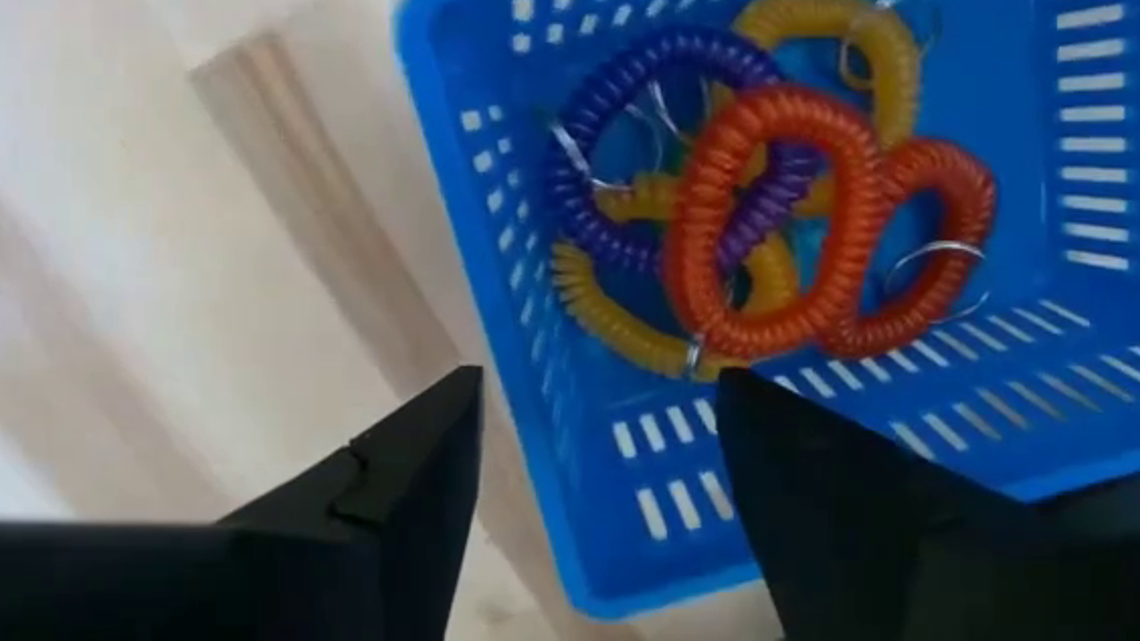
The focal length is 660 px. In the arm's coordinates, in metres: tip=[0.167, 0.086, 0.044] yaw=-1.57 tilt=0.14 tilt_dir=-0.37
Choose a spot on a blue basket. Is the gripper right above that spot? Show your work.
Blue basket: at (1025, 176)
Spot straight below the gripper: (577, 316)
Error right in the image ≈ 0.113 m
Error up in the image ≈ 0.031 m
Image right, in the arm's axes = (cos(yaw), sin(yaw)) = (cos(-1.57), sin(-1.57)) = (0.001, -1.000)
Image up, in the arm's axes = (-sin(yaw), cos(yaw)) = (1.000, 0.001)
Move = error right × image right + error up × image up = 0.113 × (0.001, -1.000) + 0.031 × (1.000, 0.001) = (0.031, -0.113) m
New position = tip + move = (0.167, 0.086) + (0.031, -0.113) = (0.198, -0.027) m
Length of the move = √(0.031² + (-0.113)²) = 0.117 m
Lined up (within 0.02 m)? 0.117 ≥ 0.02, so no
